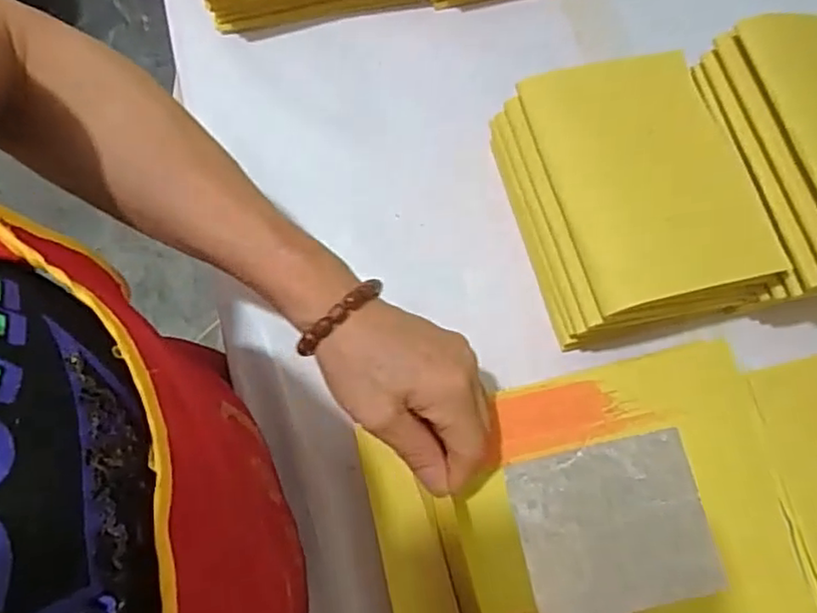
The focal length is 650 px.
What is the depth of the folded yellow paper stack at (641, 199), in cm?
40.9
